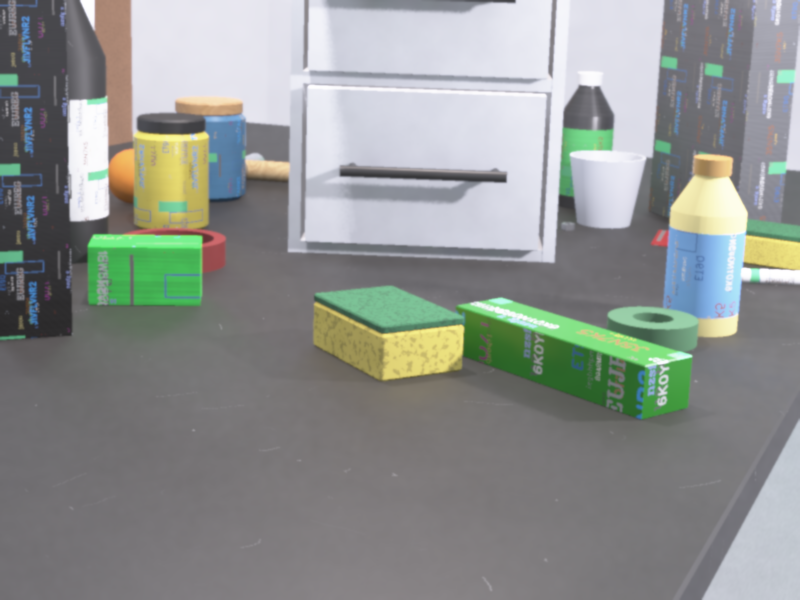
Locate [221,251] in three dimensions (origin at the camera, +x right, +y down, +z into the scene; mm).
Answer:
(-164, -45, 1343)

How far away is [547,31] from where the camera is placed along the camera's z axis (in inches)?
53.38

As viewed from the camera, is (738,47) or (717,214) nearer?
(717,214)

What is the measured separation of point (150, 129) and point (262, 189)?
0.326 m

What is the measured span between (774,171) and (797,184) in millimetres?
442

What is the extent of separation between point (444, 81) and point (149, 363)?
1.577ft

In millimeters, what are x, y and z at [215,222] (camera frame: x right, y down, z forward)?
(-198, -83, 1561)

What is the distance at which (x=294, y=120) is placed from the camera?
1.396 m

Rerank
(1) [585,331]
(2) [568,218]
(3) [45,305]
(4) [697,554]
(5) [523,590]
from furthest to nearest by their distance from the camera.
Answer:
1. (2) [568,218]
2. (3) [45,305]
3. (1) [585,331]
4. (4) [697,554]
5. (5) [523,590]

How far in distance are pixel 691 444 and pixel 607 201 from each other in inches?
28.18

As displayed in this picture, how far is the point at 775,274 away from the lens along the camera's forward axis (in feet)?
4.425

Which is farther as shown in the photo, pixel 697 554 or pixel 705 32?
pixel 705 32

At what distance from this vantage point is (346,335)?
3.436 ft

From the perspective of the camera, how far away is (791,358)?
43.59 inches

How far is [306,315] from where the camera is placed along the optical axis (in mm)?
1186

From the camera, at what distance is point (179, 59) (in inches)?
164.20

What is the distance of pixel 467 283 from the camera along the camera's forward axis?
1.318 m
